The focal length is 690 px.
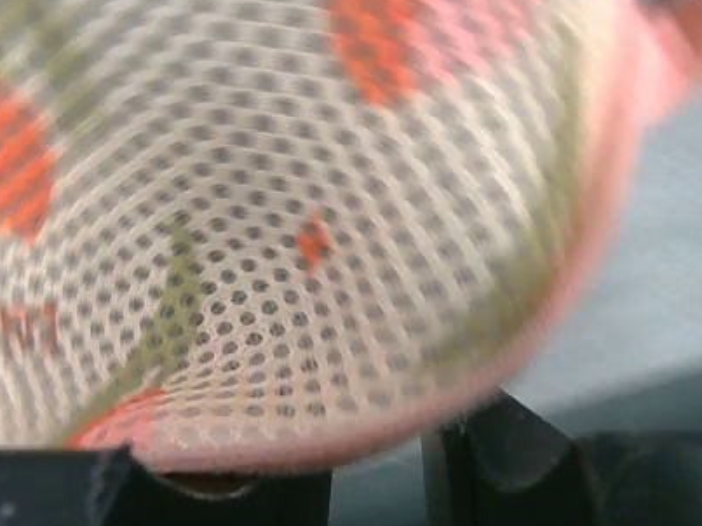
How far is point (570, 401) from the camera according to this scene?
6.68 inches

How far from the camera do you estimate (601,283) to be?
16.2 cm

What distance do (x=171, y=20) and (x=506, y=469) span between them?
4.05 inches

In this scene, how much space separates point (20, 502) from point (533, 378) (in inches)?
5.84

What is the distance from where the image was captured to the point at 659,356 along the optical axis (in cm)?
16.7

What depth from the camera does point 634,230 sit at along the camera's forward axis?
0.159 m

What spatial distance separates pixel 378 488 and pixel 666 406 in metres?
0.079

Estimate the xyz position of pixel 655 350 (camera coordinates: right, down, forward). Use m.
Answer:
(0.076, 0.022, 0.166)

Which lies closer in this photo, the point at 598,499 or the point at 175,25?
the point at 598,499

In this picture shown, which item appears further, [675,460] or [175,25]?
[175,25]

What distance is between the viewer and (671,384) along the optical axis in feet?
0.558

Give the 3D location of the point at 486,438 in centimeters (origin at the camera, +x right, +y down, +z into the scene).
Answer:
(1.7, 2.2, 8.6)

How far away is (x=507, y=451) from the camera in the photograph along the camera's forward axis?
0.080 metres

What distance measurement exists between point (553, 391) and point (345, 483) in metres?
0.059

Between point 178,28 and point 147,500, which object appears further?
point 178,28

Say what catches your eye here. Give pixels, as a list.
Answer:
- laundry bag (189,152)

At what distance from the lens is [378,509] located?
18.3cm

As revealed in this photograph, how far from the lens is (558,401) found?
16.9cm
